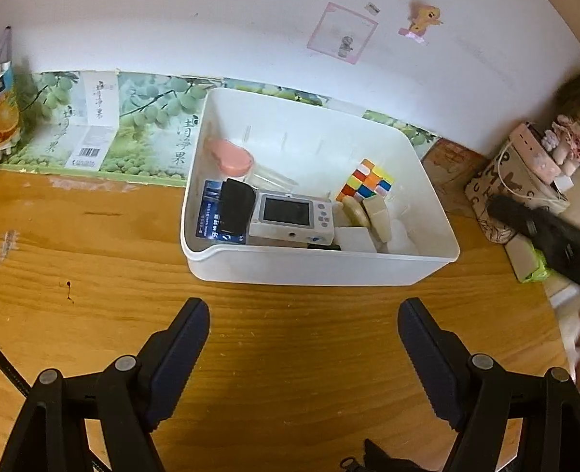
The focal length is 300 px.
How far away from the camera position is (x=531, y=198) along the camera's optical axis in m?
0.399

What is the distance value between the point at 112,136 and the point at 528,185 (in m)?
0.694

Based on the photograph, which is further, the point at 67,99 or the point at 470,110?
the point at 470,110

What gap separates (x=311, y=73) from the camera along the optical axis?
1.151 feet

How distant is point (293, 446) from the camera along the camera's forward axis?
0.227 meters

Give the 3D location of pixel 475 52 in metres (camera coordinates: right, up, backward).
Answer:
(0.273, 0.269, -0.311)

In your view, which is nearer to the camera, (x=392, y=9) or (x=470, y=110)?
(x=392, y=9)

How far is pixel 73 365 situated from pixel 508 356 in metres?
0.581

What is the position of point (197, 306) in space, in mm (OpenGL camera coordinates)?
(-35, -27, -106)

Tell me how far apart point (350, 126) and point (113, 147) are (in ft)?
1.149

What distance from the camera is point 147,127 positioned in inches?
15.11

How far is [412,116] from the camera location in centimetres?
41.7

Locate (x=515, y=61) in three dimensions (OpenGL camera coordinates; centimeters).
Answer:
(36.4, 28.0, -31.1)

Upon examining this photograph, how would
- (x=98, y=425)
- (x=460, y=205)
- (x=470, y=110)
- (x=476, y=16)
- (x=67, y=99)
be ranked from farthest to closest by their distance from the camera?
(x=460, y=205) → (x=470, y=110) → (x=67, y=99) → (x=476, y=16) → (x=98, y=425)

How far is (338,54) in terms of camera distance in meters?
0.328

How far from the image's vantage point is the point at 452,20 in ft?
0.897

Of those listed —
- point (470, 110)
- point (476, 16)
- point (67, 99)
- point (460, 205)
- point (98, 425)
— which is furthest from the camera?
point (460, 205)

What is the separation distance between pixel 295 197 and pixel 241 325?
15.1 centimetres

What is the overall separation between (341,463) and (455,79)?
0.522 metres

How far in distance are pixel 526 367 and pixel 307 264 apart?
0.449 metres

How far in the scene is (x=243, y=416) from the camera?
0.233 m

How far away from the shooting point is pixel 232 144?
1.303 ft
